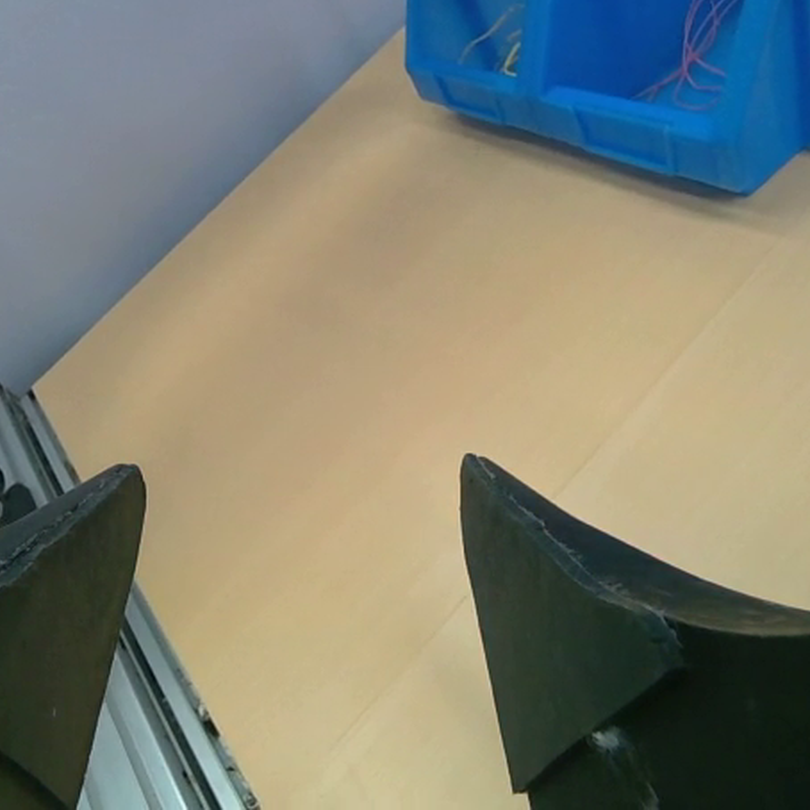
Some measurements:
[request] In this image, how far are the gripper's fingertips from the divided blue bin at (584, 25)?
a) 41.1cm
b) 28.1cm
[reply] a
